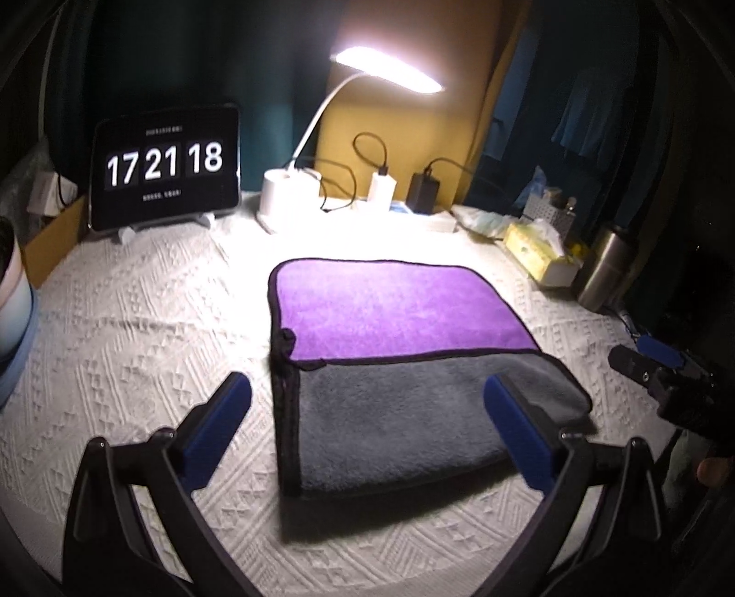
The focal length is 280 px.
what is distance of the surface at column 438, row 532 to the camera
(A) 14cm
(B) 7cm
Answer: A
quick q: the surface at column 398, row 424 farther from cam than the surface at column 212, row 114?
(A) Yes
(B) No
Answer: B
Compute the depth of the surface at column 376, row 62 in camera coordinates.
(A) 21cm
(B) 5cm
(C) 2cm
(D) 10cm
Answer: A
